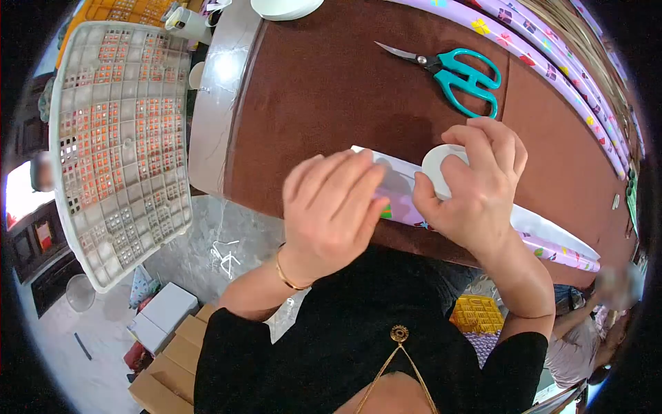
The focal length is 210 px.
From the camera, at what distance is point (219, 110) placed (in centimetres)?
22.0

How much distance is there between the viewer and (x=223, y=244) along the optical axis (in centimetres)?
128.5

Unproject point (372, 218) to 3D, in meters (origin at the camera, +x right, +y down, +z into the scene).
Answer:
(0.035, 0.011, 0.178)

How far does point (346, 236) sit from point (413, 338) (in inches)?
17.58

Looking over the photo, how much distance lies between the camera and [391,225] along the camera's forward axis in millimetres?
276

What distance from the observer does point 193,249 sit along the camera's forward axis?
1377mm

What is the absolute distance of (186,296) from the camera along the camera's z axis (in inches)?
58.60

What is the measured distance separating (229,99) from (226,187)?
0.377 feet

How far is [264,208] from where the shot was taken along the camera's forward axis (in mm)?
254

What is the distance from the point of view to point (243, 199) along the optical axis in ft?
0.838

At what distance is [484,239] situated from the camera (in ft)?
0.496

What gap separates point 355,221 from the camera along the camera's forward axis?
16.7cm

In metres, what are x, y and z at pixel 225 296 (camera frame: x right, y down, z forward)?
(-0.159, 0.136, 0.269)

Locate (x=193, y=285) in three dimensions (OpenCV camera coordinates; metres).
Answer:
(-1.244, 0.717, 1.520)
